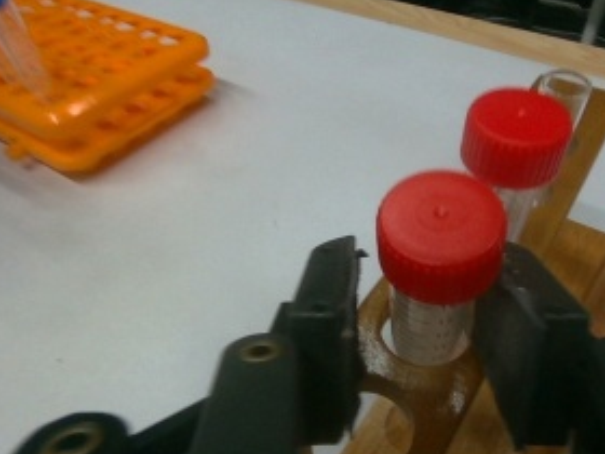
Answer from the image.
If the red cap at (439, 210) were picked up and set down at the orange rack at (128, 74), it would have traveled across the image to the left.
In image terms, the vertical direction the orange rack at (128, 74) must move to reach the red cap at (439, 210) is down.
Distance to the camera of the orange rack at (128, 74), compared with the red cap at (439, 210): farther.
